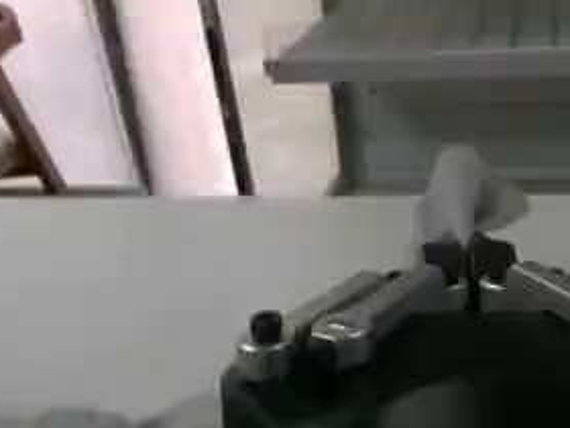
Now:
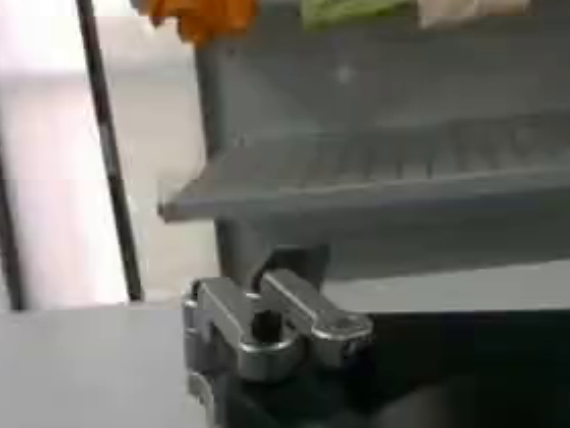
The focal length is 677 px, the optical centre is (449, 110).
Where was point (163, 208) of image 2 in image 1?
[271, 66]
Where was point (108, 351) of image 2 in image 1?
[159, 283]
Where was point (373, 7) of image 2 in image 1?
out of view
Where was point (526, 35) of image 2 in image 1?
out of view
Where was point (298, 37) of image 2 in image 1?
out of view
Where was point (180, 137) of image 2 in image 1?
out of view
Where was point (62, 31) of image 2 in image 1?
out of view
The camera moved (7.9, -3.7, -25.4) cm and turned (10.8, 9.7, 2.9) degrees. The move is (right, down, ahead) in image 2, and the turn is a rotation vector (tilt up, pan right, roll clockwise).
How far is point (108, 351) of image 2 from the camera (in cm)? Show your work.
Match in image 1: (159, 283)
Lens distortion: small
Without the rotation = (159, 283) rotated by (-10.8, -9.7, -2.9) degrees = (-4, 474)
Parallax in y = 474 − 351 = 123 px
Pixels from centre = 474 − 110 = 364 px
Depth = (focal length × move down − pixels from centre × move ahead) / parallax = (677 × (-3.7) − 364 × (-25.4)) / 123 = (-2504.9 − (-9245.6)) / 123 = 6740.7 / 123 = 54.8 cm
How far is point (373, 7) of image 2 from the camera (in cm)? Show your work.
Match in image 1: out of view, so can't triangulate
Depth by eye ≈ 111.8 cm
